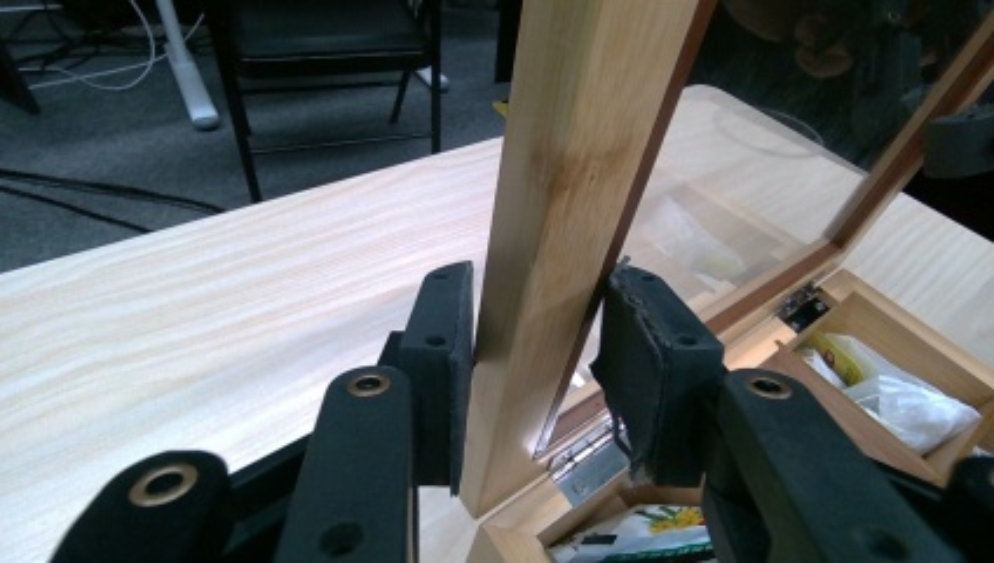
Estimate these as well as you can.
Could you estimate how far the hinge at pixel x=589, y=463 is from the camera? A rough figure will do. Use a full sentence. The hinge at pixel x=589, y=463 is at a depth of 7 in.
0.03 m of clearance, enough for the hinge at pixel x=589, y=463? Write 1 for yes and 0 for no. 1
